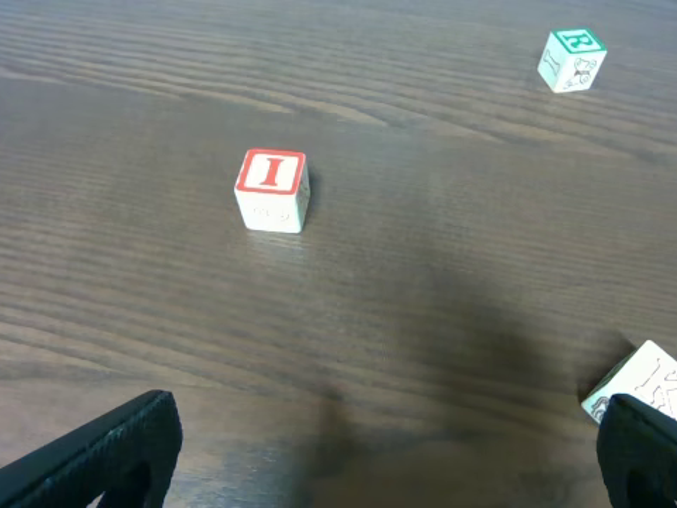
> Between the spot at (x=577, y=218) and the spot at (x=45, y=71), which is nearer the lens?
spot at (x=577, y=218)
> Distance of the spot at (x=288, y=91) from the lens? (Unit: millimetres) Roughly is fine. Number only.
319
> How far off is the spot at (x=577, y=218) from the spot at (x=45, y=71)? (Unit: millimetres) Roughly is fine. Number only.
364
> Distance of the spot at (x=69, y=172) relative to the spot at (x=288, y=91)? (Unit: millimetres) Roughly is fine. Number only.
142
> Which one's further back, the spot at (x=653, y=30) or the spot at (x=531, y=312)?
spot at (x=653, y=30)
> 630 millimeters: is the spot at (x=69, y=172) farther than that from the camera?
No.
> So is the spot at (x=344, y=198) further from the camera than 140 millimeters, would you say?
Yes.
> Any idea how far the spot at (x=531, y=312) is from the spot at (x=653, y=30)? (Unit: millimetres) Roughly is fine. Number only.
310
